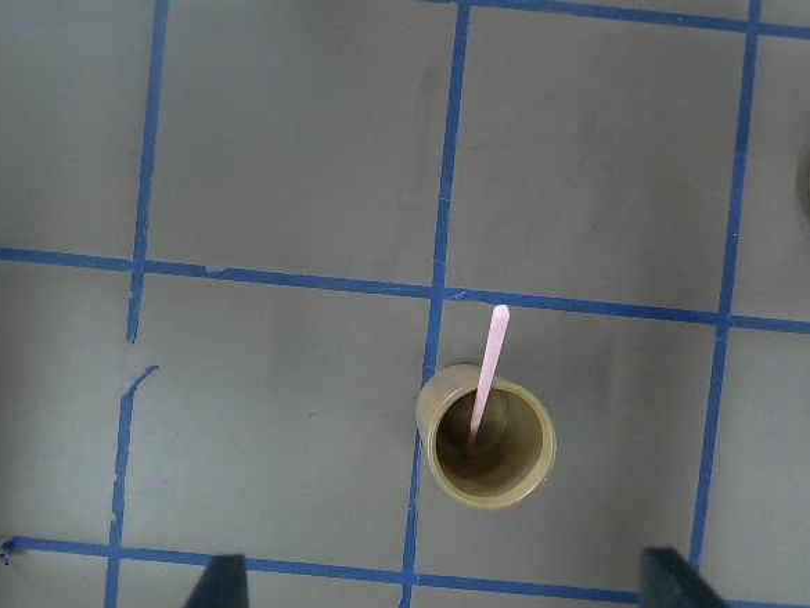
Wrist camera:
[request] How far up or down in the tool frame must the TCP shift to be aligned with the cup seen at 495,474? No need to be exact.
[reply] down by 0.07 meters
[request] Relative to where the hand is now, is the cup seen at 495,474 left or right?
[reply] right
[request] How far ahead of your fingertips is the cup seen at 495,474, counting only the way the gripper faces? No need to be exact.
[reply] 0.29 meters
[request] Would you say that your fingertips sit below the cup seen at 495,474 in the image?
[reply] yes
